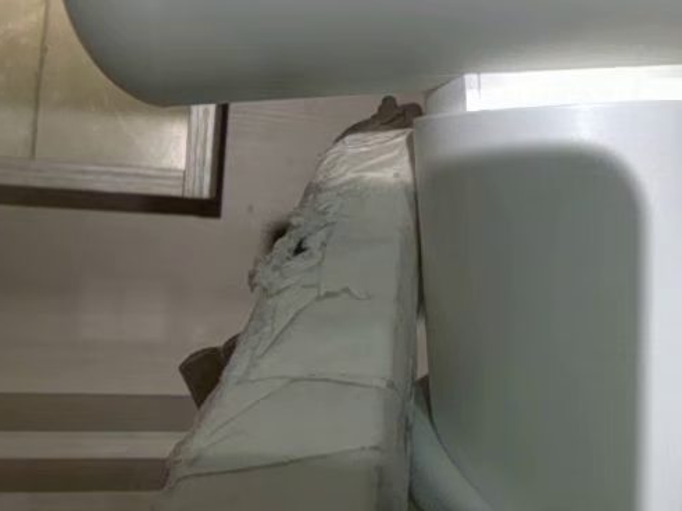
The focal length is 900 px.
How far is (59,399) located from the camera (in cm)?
74.5

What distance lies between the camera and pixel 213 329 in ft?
2.503

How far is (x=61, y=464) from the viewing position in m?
0.624

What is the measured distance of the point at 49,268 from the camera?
2.464ft

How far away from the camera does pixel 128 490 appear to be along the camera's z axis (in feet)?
1.930

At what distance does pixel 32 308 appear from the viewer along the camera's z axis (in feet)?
2.464

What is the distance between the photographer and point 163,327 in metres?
0.761

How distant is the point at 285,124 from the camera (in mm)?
760

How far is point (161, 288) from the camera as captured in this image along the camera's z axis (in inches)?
29.91
